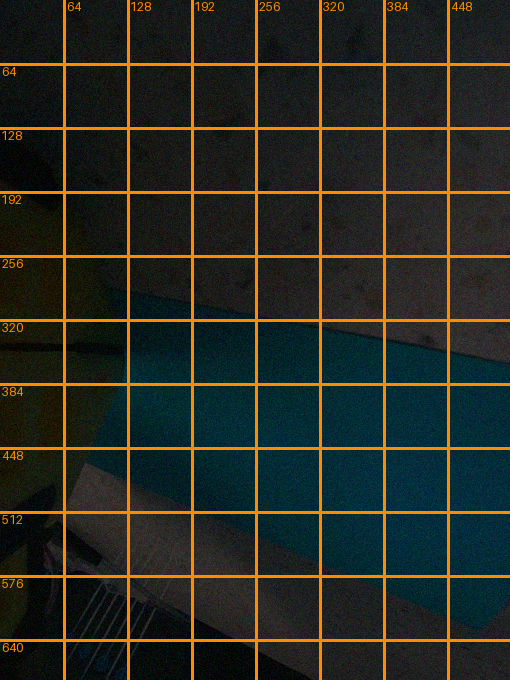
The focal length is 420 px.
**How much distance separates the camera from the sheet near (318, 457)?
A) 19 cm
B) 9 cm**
B

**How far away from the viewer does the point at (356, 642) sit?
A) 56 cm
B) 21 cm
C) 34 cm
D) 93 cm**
B

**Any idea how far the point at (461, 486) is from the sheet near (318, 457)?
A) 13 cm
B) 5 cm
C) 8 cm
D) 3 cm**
D

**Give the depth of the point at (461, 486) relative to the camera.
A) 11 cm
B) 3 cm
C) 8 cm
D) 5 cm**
C

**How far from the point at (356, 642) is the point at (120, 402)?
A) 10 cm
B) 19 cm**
B

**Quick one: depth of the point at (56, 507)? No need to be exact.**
6 cm

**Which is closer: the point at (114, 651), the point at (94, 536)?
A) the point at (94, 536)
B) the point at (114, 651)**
A

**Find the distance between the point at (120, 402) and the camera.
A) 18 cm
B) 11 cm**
B

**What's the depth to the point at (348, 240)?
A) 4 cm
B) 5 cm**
B

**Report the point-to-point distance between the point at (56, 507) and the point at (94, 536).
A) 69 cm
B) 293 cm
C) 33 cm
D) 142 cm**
C

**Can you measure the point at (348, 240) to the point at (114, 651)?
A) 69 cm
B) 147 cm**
A

